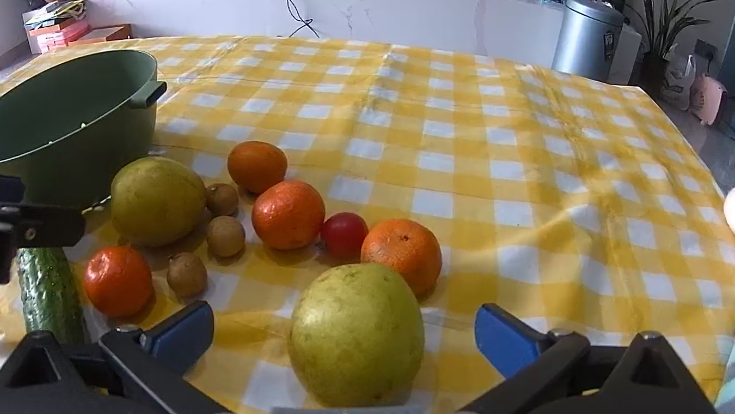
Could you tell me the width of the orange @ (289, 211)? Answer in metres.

Around 0.045 metres across.

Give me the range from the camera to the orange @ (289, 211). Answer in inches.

9.4 inches.

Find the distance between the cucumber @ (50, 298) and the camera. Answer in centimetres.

It's about 18.2 centimetres away.

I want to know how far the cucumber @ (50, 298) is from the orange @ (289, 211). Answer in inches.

Roughly 6.0 inches.

